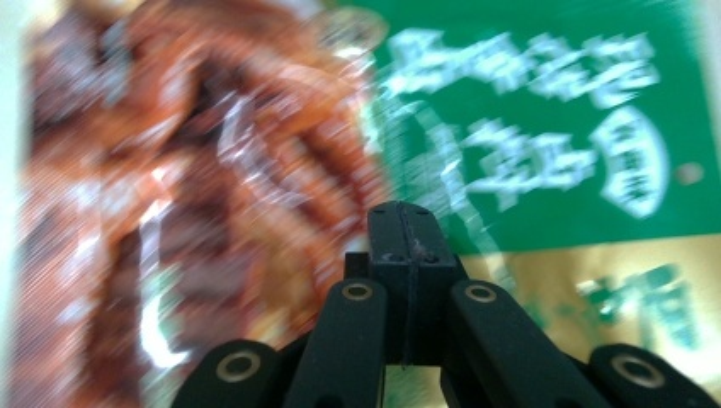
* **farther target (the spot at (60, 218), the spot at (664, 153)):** the spot at (664, 153)
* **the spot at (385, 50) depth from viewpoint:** 13 cm
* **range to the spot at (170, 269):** 11 cm
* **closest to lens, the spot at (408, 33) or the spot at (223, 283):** the spot at (223, 283)
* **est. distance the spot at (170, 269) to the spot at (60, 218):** 3 cm
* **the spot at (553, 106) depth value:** 14 cm
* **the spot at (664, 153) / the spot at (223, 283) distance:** 16 cm
